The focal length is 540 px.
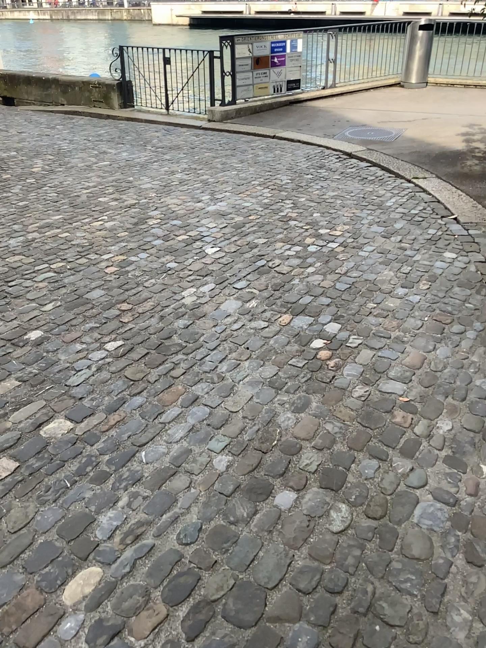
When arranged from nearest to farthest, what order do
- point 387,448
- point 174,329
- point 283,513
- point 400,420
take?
point 283,513 → point 387,448 → point 400,420 → point 174,329

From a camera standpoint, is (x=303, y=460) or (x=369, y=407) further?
(x=369, y=407)

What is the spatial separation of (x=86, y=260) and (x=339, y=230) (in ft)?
6.34

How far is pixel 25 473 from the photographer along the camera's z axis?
76.7 inches

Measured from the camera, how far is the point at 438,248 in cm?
394

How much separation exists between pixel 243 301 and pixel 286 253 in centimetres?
80

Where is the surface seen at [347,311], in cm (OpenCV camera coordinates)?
(60, -3, 305)

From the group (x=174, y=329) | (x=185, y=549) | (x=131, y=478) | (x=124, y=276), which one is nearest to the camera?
(x=185, y=549)

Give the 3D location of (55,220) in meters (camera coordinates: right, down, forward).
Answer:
(-1.56, -0.81, 4.50)

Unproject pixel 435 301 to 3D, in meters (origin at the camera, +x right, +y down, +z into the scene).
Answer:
(1.14, -0.09, 3.17)

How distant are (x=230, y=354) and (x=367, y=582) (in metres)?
1.30

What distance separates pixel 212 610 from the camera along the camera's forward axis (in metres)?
1.50

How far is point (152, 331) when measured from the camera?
2.86 meters

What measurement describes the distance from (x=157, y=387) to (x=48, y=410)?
468 millimetres

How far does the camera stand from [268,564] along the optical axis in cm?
163

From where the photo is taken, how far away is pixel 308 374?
2.51 metres

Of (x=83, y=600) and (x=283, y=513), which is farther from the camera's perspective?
(x=283, y=513)

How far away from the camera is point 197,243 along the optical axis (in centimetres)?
398

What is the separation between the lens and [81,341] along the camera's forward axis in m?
2.76

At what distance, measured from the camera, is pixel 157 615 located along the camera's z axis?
1.49m

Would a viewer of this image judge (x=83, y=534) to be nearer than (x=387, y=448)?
Yes

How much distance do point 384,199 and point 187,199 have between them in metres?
1.82

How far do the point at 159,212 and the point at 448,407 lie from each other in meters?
3.09
